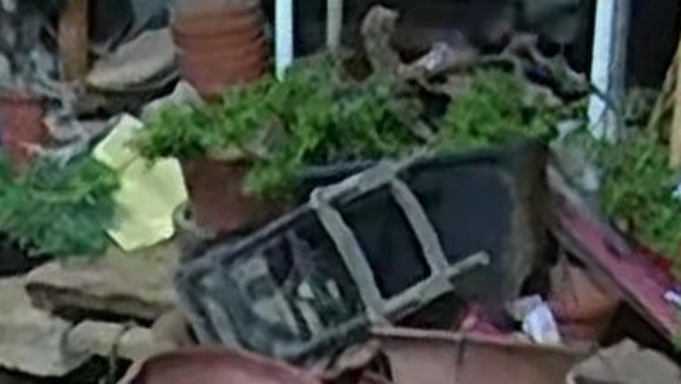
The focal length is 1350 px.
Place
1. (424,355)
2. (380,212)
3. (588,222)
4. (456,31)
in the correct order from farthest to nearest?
1. (456,31)
2. (588,222)
3. (380,212)
4. (424,355)

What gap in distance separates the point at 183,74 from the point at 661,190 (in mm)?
833

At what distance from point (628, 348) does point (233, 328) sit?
0.314 meters

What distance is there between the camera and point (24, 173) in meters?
1.227

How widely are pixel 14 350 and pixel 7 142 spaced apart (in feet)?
0.640

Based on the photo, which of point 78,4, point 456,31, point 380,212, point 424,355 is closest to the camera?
point 424,355

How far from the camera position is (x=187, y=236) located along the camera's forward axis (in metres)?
1.169

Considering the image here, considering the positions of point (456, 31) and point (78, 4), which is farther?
point (456, 31)

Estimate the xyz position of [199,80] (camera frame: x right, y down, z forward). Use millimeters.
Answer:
(-178, -142, 1716)

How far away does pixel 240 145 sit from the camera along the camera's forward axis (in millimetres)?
1049

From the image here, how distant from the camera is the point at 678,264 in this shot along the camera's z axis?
0.994 meters

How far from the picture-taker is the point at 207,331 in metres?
0.946

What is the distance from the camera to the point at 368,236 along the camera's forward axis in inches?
35.90

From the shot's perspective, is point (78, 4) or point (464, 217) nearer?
point (464, 217)

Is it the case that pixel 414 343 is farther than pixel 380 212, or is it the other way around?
pixel 380 212

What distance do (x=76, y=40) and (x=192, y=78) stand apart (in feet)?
0.565

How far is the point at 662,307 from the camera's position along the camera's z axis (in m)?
1.008

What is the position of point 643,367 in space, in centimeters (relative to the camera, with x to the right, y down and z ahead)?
(22.9, 13.3, 101.0)

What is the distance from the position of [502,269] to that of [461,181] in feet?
0.236

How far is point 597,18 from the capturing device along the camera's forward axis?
4.163 ft

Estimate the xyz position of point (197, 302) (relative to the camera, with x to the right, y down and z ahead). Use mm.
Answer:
(-98, 75, 936)

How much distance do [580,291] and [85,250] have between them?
0.434 meters

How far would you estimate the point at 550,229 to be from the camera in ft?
3.625
